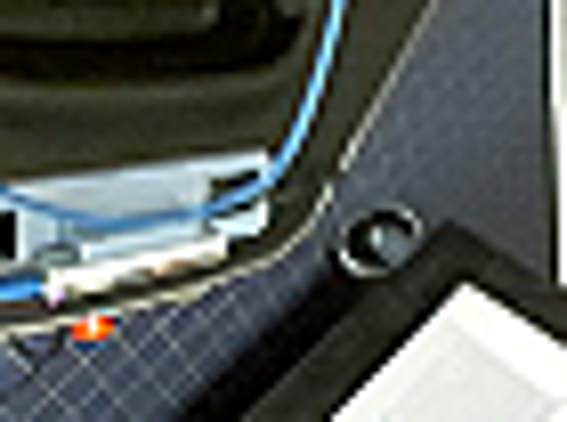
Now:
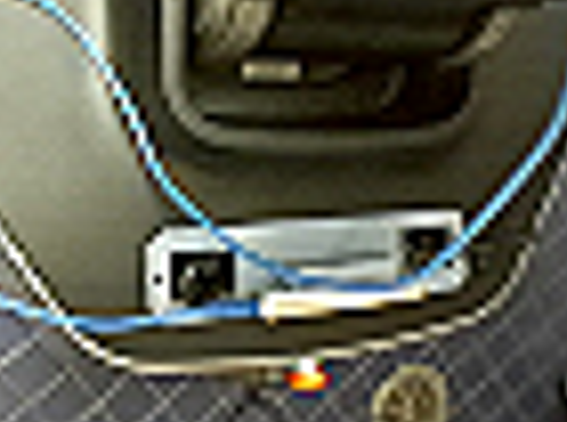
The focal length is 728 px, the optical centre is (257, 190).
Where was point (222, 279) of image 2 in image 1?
[1, 240]
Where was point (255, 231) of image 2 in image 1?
[40, 185]
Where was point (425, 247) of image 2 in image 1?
[230, 192]
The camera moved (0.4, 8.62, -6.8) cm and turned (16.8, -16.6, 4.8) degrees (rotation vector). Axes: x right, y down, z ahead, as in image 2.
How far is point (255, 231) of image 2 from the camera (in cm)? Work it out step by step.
In image 1: (40, 185)
Lens distortion: small
Without the rotation = (40, 185) rotated by (-16.8, 16.6, -4.8) degrees = (263, 411)
Parallax in y = 411 - 231 = 180 px
Pixels from centre = 411 - 190 = 221 px
Depth = (focal length * move down - pixels from centre * move ahead) / parallax = (728 * 8.62 - 221 * (-6.8)) / 180 = (6275.36 - (-1502.8)) / 180 = 7778.16 / 180 = 43.2 cm
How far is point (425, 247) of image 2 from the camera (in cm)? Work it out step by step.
In image 1: (230, 192)
Lens distortion: small
Without the rotation = (230, 192) rotated by (-16.8, 16.6, -4.8) degrees = (460, 410)
Parallax in y = 410 - 247 = 163 px
Pixels from centre = 410 - 190 = 220 px
Depth = (focal length * move down - pixels from centre * move ahead) / parallax = (728 * 8.62 - 220 * (-6.8)) / 163 = (6275.36 - (-1496)) / 163 = 7771.36 / 163 = 47.7 cm
